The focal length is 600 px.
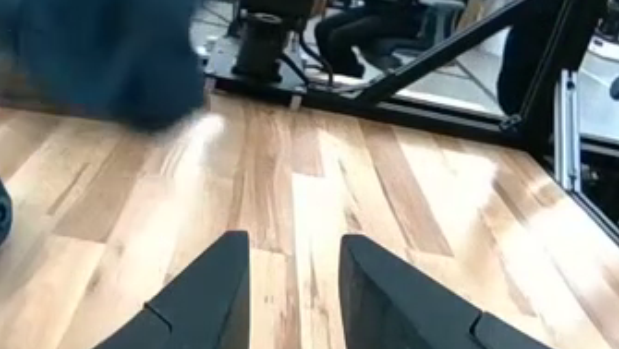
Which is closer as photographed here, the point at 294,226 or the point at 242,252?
the point at 242,252

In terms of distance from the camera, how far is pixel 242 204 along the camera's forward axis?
1.624 feet

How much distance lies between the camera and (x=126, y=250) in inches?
15.58

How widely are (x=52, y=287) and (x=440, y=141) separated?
1.743 feet

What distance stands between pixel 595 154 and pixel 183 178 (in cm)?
50.5

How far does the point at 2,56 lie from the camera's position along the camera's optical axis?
52.8 centimetres

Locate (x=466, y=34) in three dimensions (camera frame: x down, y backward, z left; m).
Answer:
(-0.174, -0.758, -0.192)

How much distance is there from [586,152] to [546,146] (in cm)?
5.2

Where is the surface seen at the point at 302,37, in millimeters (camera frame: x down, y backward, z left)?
(-177, -776, 11)

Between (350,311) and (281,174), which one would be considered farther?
(281,174)

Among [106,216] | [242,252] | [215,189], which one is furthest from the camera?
[215,189]

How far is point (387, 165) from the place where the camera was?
64.8 cm

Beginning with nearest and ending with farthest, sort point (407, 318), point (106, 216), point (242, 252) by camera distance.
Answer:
point (407, 318), point (242, 252), point (106, 216)

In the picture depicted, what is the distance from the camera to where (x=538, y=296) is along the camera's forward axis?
0.473 meters

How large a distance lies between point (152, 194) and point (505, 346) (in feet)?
1.412

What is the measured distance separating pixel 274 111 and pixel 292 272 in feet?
1.074

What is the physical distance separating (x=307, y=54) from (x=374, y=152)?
0.186 meters

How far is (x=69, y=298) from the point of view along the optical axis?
34.0 cm

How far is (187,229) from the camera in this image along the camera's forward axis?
439mm

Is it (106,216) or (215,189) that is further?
(215,189)

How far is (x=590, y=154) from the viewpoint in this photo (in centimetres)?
74.4

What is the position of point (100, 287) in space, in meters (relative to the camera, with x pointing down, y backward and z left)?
(0.069, -0.356, 0.128)

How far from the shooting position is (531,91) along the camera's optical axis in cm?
78.3
